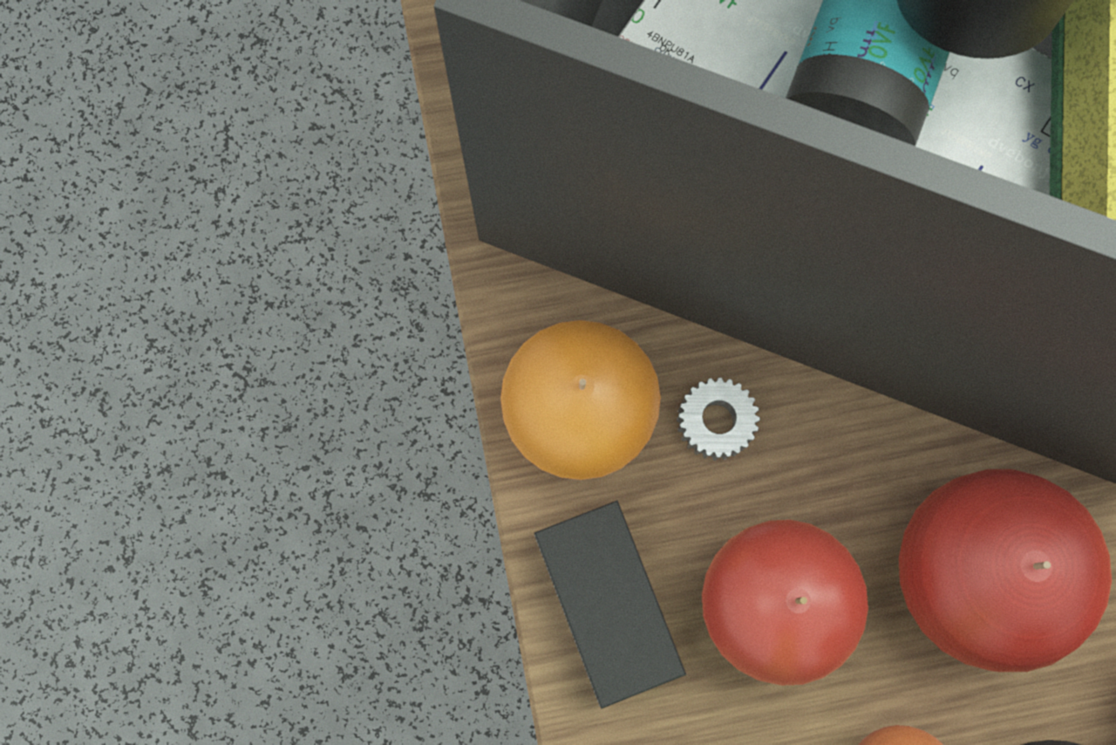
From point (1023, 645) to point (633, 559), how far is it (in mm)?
149

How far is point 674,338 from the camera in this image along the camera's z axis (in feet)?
1.82

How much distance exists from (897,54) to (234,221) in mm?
1157

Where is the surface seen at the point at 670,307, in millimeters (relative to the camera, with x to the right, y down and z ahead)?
(48, -28, 547)

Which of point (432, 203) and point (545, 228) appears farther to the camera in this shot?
point (432, 203)

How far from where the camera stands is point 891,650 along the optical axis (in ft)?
1.74

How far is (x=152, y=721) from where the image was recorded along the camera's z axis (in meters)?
1.38

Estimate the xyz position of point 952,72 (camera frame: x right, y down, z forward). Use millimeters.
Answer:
(150, -114, 490)

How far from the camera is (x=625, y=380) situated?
0.49 m

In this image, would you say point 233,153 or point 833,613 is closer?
point 833,613

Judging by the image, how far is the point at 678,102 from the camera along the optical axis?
34.5 centimetres

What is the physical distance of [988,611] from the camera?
46.8cm

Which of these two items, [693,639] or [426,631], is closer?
[693,639]

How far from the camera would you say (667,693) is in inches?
20.75

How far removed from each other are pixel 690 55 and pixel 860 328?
0.13 metres

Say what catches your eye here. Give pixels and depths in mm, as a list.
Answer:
- gear [727, 400]: 536 mm

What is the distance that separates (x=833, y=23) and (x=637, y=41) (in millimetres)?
86

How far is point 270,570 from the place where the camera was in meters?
1.41
